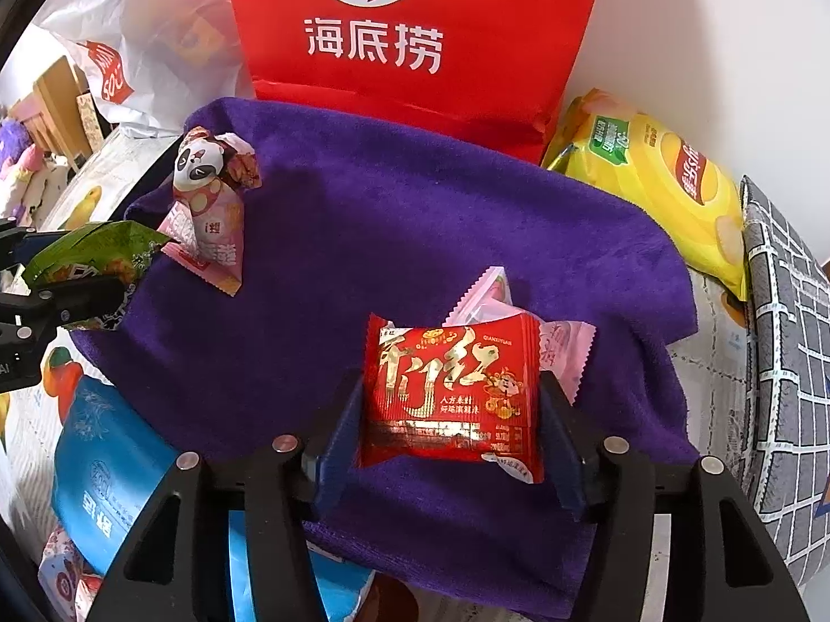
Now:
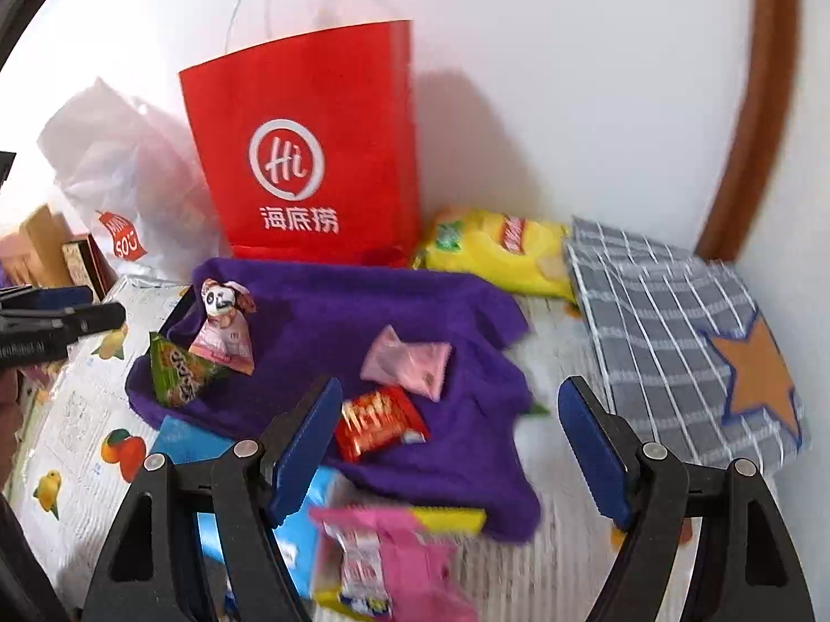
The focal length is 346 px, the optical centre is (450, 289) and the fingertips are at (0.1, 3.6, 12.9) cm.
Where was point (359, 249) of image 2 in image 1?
[468, 111]
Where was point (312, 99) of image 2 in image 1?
out of view
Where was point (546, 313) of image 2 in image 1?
[707, 303]
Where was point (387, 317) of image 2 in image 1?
[488, 240]
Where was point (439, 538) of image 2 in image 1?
out of view
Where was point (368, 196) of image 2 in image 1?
[511, 19]
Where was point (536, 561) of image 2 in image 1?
out of view
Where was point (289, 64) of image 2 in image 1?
out of view
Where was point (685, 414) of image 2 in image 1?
[800, 495]
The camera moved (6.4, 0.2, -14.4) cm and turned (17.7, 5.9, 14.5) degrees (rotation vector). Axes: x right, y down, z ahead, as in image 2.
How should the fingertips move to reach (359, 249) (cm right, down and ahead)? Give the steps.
Same point in image 1: (468, 111)
Lens distortion: large, but it has little effect on this depth
With the camera's turn undone = (468, 111) rotated by (-17.7, -5.9, -14.5) degrees = (404, 235)
Parallax in x = 404 - 359 = 45 px
Pixels from centre = 404 - 450 = -46 px
Depth = (focal length * move right - pixels from centre * move ahead) / parallax = (346 * 6.4 - (-46) * (-14.4)) / 45 = (2214.4 - 662.4) / 45 = 1552 / 45 = 34.5 cm
Right of the camera: about -9.3 cm
Down from the camera: about -4.1 cm
From the fingertips = (right, down, depth) - fingertips = (-9.3, -4.1, 34.5) - (0.1, 3.6, 12.9) = (-9.4, -7.7, 21.6) cm
If I closed now, would that point be between the fingertips? no
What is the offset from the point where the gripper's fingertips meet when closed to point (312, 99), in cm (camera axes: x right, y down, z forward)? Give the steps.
Same point in image 1: out of view, so can't triangulate
Depth by eye: about 23.5 cm
Right of the camera: about -11.3 cm
Down from the camera: about -15.5 cm
From the fingertips = (right, down, depth) - fingertips = (-11.3, -15.5, 23.5) - (0.1, 3.6, 12.9) = (-11.4, -19.1, 10.6) cm
If I closed now, would that point be between the fingertips? no
